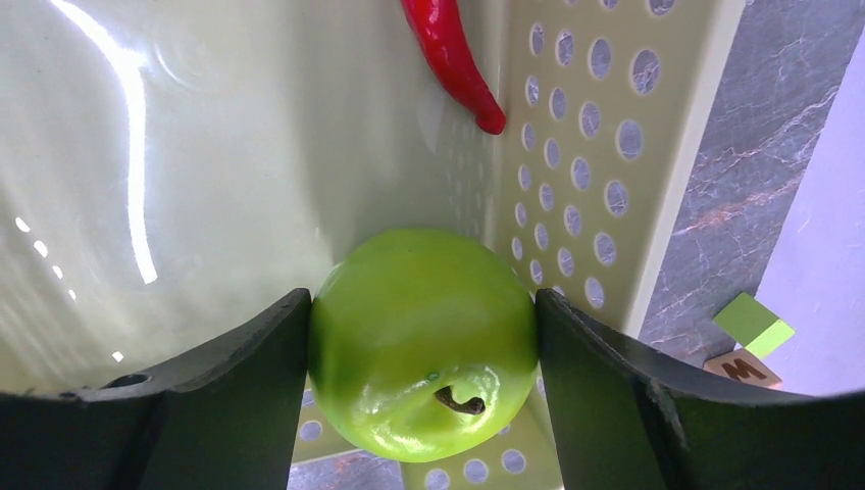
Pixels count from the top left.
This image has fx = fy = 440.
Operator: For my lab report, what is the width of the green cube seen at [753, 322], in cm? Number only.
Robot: 2.4
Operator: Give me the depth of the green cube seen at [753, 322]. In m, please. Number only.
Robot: 0.248
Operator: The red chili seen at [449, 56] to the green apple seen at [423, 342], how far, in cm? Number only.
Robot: 8.4
